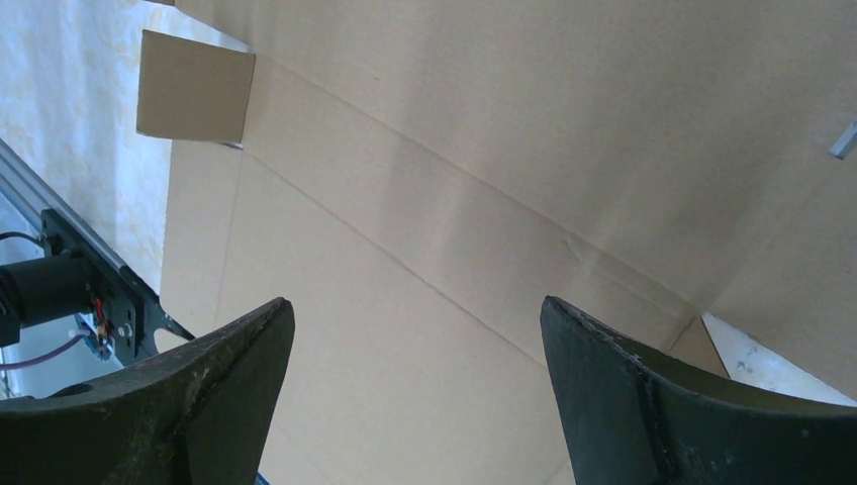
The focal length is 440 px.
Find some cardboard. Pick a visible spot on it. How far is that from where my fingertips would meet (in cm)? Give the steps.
Where the fingertips would meet: at (417, 306), depth ~ 14.9 cm
Cardboard: at (194, 73), depth ~ 23.2 cm
Forward = object depth - fingertip depth = 23.2 - 14.9 = 8.3 cm
Right of the fingertips ~ -12.1 cm
Down from the fingertips ~ -11.3 cm
Straight-line distance = sqrt(forward**2 + right**2 + down**2) = sqrt(8.3**2 + (-12.1)**2 + (-11.3)**2) = 18.5 cm
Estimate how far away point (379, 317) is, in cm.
24.5
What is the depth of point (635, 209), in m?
0.162
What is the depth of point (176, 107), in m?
0.233
